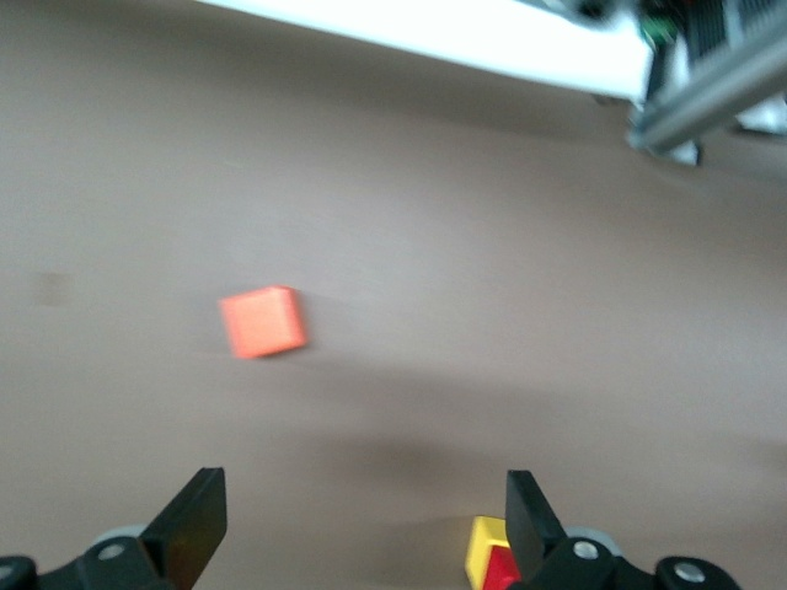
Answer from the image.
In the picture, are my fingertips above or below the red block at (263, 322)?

below

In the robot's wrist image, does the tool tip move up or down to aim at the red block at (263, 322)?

up

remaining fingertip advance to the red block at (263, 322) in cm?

22.1 cm

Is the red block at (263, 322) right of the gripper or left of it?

left

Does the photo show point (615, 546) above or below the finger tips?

below

